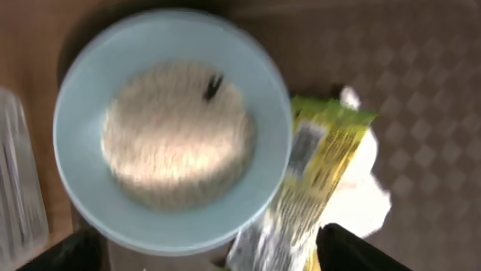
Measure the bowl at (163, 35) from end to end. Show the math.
Actual size ≈ 12.4 cm
Edge pixels: (172, 10), (172, 254)
Size in pixels = 254 − 10 = 244 px
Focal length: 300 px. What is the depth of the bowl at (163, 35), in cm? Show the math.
Distance from the camera = focal length × actual size ÷ size in pixels = 300 × 12.4 ÷ 244 = 15.2 cm
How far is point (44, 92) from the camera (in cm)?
20.1
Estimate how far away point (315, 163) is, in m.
0.161
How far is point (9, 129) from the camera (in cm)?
17.5
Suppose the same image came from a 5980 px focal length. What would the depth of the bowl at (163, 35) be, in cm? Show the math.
Distance from the camera = focal length × actual size ÷ size in pixels = 5980 × 12.4 ÷ 244 = 303.9 cm
